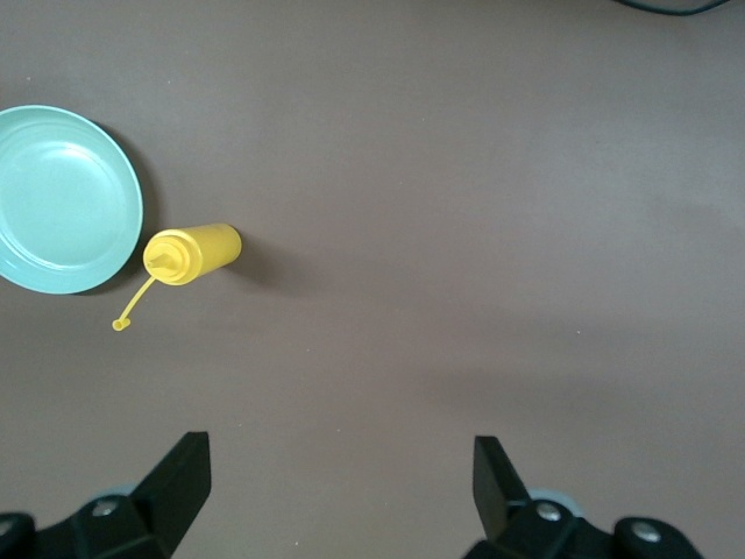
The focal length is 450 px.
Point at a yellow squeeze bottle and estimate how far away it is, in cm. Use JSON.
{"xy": [179, 255], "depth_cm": 37.0}
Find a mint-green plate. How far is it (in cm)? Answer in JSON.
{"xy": [71, 198], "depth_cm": 49.6}
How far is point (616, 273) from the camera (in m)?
0.52
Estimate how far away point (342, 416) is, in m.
0.55
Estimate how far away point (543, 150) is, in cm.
49.8
